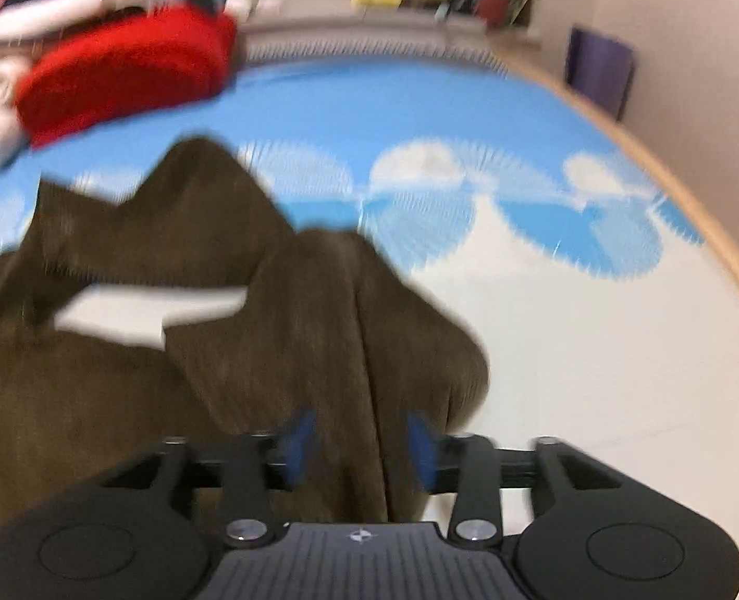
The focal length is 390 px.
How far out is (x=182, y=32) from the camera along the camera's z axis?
0.667 metres

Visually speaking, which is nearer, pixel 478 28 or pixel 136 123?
pixel 136 123

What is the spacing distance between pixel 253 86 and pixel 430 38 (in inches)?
26.66

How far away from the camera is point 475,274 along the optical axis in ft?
1.239

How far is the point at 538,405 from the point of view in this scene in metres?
0.275

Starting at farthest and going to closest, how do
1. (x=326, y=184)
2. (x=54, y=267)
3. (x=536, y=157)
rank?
(x=536, y=157) → (x=326, y=184) → (x=54, y=267)

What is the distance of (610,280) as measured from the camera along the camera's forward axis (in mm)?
377

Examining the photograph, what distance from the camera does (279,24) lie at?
104.5 centimetres

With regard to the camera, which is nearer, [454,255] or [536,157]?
[454,255]

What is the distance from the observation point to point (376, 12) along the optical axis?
104.6 cm

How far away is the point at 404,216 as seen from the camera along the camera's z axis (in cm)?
44.1

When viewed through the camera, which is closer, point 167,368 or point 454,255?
point 167,368

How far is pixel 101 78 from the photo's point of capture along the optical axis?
2.043 feet

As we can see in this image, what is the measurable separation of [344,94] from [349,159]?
32.9 cm

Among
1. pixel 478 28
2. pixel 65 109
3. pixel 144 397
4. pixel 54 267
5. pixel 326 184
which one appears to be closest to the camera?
pixel 144 397

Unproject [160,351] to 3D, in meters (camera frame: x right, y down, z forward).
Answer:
(-0.171, 0.040, 0.285)

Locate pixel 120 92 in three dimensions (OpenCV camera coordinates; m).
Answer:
(-0.572, -0.496, 0.676)

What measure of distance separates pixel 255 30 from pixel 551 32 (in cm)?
101.0

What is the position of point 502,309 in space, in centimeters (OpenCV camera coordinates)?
(12.3, 0.7, 34.5)

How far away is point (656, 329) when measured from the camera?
0.327m

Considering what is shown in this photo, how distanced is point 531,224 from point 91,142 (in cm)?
91.2

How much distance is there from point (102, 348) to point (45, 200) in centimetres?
28.1

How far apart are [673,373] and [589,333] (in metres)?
0.101
